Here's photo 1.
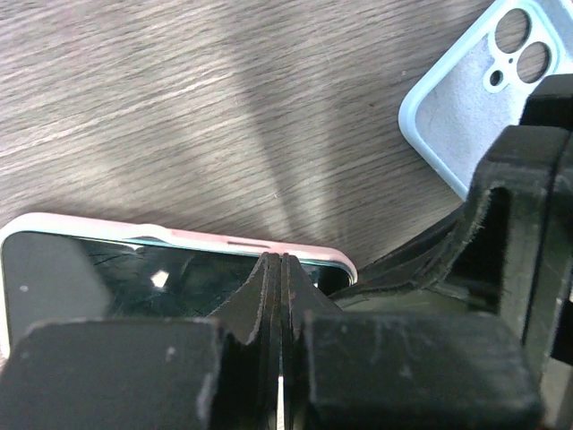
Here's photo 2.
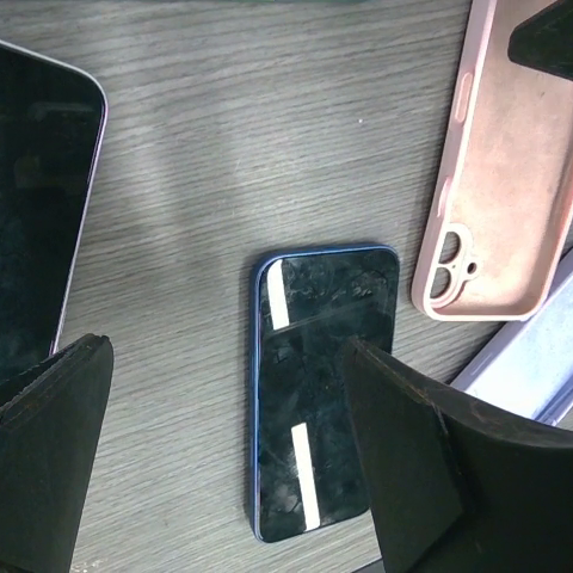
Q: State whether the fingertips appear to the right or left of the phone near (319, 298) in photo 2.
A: left
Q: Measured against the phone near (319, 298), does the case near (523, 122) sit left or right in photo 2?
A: right
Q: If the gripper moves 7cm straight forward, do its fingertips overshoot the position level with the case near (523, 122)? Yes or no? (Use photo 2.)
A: no
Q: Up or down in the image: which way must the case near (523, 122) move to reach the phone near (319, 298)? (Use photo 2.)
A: down
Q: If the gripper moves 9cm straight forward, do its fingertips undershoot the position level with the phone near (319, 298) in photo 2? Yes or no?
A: no
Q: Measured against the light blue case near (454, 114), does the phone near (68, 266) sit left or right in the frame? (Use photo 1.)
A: left
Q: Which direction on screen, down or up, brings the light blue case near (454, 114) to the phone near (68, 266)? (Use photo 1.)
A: down
